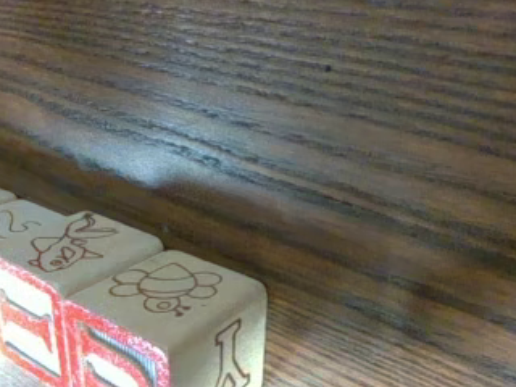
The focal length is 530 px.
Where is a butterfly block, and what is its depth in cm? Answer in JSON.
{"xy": [165, 326], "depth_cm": 9.9}
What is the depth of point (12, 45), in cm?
14.2
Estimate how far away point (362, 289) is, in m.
0.102
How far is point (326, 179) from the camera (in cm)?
9.9
